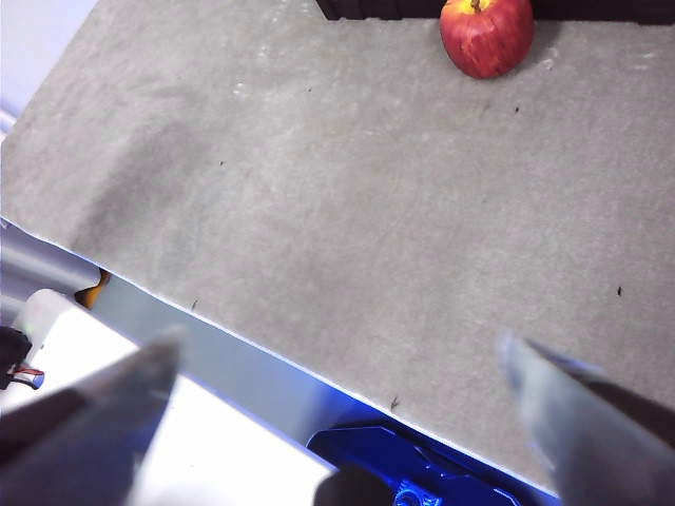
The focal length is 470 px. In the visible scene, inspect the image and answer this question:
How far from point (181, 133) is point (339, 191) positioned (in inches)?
9.58

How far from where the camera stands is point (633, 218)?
0.31 metres

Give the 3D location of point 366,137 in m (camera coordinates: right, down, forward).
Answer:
(0.019, -0.104, 0.434)

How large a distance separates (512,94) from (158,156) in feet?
1.29

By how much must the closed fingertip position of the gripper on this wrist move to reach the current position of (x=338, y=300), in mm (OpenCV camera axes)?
(-6, 14, 247)

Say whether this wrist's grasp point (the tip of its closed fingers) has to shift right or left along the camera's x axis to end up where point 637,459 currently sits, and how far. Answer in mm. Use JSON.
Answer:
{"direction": "right", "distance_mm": 52}

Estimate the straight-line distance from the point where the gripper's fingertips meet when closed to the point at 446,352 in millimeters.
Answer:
211

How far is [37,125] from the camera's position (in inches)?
28.19

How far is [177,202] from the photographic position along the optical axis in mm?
512

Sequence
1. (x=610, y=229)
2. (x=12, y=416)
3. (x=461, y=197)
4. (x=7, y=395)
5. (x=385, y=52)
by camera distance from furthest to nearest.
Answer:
(x=7, y=395), (x=385, y=52), (x=461, y=197), (x=610, y=229), (x=12, y=416)

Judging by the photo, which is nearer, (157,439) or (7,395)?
(157,439)

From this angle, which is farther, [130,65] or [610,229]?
[130,65]

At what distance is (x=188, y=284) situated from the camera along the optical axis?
0.46m

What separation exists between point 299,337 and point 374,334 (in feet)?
0.21

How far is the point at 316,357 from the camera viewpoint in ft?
1.21

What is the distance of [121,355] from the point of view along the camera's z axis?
1.502 ft

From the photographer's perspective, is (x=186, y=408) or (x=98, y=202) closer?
(x=186, y=408)

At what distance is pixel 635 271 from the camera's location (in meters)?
0.30

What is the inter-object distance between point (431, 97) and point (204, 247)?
0.26 metres

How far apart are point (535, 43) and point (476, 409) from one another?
298mm

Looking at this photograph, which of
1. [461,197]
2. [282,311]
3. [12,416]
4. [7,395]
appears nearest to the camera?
[12,416]

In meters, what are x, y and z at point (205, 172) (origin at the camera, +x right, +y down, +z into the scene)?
(-0.152, -0.085, 0.513)

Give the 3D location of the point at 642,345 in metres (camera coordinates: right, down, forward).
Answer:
(0.175, 0.055, 0.281)

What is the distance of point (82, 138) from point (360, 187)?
0.45m

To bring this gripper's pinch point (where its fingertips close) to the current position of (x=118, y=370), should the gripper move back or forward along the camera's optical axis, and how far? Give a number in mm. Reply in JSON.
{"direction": "back", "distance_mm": 31}

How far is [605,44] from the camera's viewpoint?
0.37 meters

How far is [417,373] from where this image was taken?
1.085 ft
